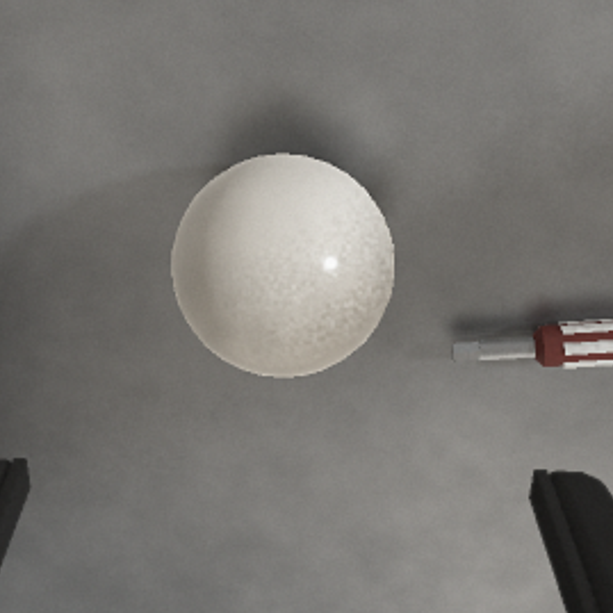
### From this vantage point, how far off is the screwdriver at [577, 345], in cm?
Approximately 34.6 centimeters.

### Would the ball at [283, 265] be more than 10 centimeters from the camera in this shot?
Yes

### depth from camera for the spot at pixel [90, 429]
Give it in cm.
40.5 centimeters, roughly.

